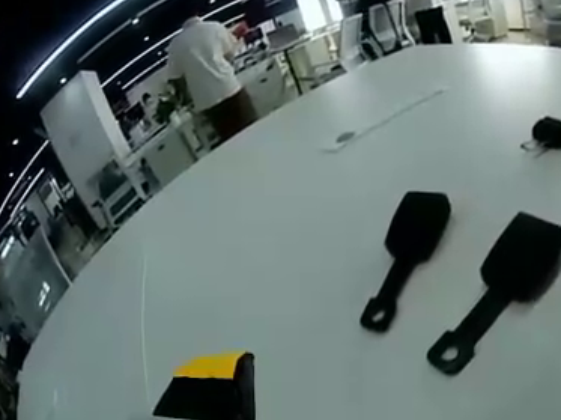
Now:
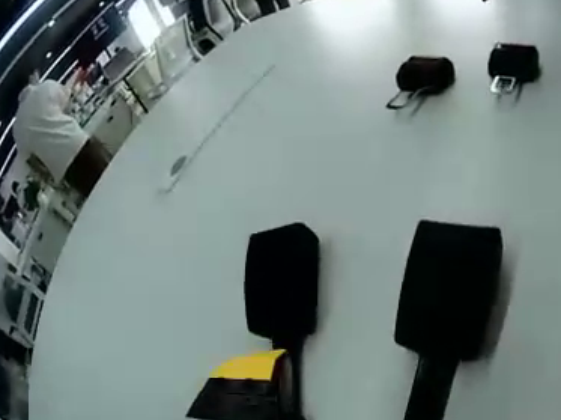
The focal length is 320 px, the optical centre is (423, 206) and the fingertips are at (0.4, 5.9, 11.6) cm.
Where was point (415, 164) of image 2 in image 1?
[528, 187]
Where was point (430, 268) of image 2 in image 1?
[517, 236]
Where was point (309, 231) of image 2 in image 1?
[447, 200]
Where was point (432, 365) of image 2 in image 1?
[494, 293]
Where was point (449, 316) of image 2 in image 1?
[518, 263]
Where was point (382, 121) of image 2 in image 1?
[515, 155]
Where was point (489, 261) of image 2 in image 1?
[553, 241]
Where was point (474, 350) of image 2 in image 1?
[525, 295]
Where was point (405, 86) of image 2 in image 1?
[537, 136]
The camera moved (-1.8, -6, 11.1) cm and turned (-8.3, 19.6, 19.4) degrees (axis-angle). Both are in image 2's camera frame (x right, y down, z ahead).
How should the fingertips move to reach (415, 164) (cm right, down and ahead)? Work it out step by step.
In image 1: (528, 187)
Lens distortion: too large to triangulate
Depth ~ 25.8 cm
Right of the camera = (x - centre x) * depth / focal length = (415 - 423) * 25.8 / 320 = -0.6 cm
Down from the camera = (y - centre y) * depth / focal length = (164 - 206) * 25.8 / 320 = -3.4 cm
Offset = (right, down, depth) - fingertips = (-0.6, -3.4, 25.8) - (0.4, 5.9, 11.6) = (-1.0, -9.3, 14.2) cm
Between the fingers? no
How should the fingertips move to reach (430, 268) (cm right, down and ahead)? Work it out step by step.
In image 1: (517, 236)
Lens distortion: small
With the camera's turn undone = (517, 236) rotated by (8.3, -19.6, -19.4) degrees = (404, 176)
Disparity in y = 176 - 268 = -92 px
Pixels from centre = 176 - 206 = -30 px
Depth = (focal length * move down - pixels from centre * move ahead) / disparity = (320 * (-6) - (-30) * 11.1) / (-92) = (-1920 - (-333)) / (-92) = -1587 / (-92) = 17.2 cm
Right of the camera = (x - centre x) * depth / focal length = (430 - 423) * 17.2 / 320 = 0.4 cm
Down from the camera = (y - centre y) * depth / focal length = (268 - 206) * 17.2 / 320 = 3.3 cm
Offset = (right, down, depth) - fingertips = (0.4, 3.3, 17.2) - (0.4, 5.9, 11.6) = (0.0, -2.6, 5.6) cm
Between the fingers? no
